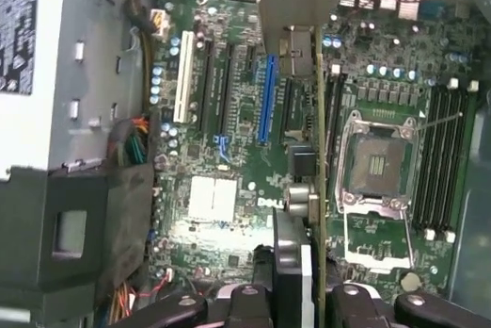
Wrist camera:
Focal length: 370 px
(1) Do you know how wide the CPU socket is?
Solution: roughly 76 millimetres
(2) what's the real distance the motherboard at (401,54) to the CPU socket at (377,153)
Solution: roughly 99 millimetres
